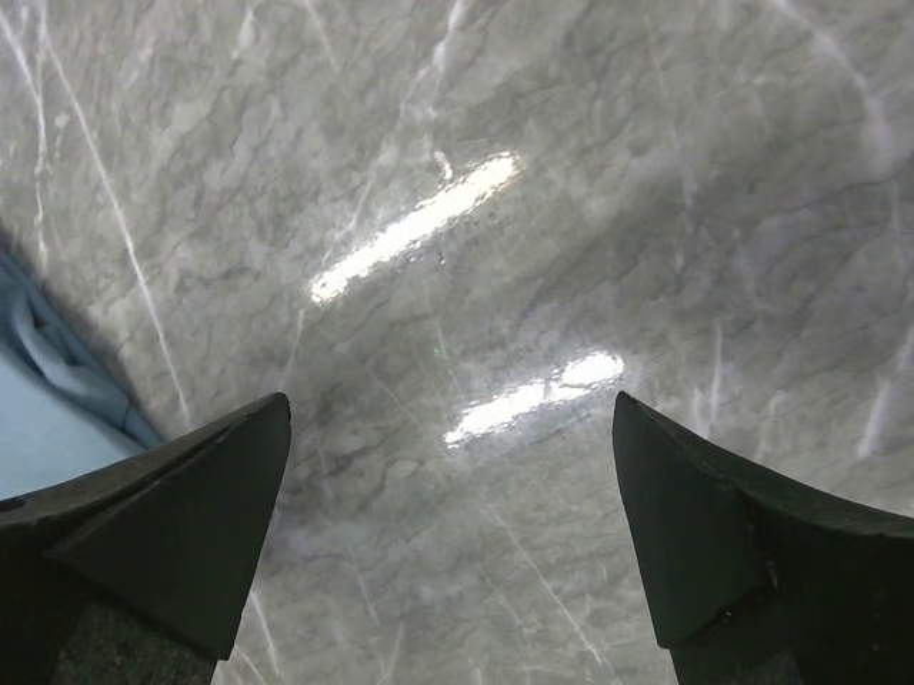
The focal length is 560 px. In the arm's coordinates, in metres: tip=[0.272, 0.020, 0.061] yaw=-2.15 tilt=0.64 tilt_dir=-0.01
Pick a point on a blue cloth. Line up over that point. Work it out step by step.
Blue cloth: at (72, 424)
Spot straight below the gripper: (510, 345)
Error right in the picture ≈ -0.208 m
Error up in the picture ≈ -0.060 m
Picture right, in the arm's axes = (cos(yaw), sin(yaw)) = (cos(-2.15), sin(-2.15)) = (-0.547, -0.837)
Picture up, in the arm's axes = (-sin(yaw), cos(yaw)) = (0.837, -0.547)
Move = error right × picture right + error up × picture up = -0.208 × (-0.547, -0.837) + (-0.060) × (0.837, -0.547) = (0.064, 0.207) m
Target = tip + move = (0.272, 0.020) + (0.064, 0.207) = (0.336, 0.227) m
Distance to move = √(0.064² + 0.207²) = 0.217 m
Lined up before the move (within 0.02 m)? 0.217 ≥ 0.02, so no
